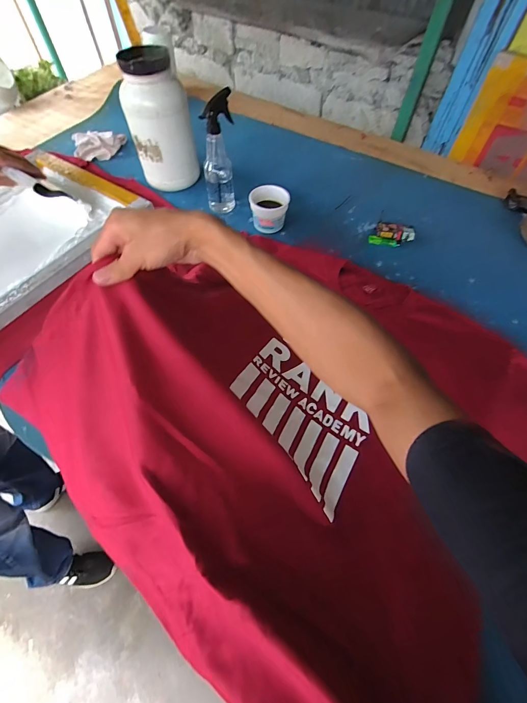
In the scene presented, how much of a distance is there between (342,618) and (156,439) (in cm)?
29.4

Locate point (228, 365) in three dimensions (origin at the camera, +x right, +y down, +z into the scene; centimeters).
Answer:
(-5.5, 2.2, 49.3)

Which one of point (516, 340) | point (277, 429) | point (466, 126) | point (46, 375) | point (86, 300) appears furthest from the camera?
point (466, 126)

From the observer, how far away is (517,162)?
36.47 inches

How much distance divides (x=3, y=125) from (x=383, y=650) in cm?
163.6

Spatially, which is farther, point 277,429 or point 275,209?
point 275,209

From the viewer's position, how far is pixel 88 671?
101.4cm

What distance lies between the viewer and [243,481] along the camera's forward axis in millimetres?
381

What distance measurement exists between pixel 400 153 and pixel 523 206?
1.239 feet

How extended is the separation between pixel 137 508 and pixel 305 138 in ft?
3.614

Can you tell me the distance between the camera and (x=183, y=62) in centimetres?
132.9

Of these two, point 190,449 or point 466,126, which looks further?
point 466,126

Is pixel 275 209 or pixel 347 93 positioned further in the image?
pixel 347 93

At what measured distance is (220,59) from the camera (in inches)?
49.82

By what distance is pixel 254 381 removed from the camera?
51.0 cm

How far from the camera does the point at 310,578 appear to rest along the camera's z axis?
0.378m

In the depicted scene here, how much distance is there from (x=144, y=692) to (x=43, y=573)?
19.36 inches

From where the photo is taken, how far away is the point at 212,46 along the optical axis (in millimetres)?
1248

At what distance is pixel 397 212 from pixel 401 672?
2.925 ft

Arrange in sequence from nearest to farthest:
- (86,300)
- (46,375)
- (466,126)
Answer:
(86,300) < (46,375) < (466,126)

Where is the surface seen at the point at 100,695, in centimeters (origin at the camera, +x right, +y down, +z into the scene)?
(-50.7, 106.8, 98.8)

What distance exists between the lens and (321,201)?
2.826ft

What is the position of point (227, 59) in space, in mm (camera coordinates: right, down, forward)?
(-144, -1149, 1254)
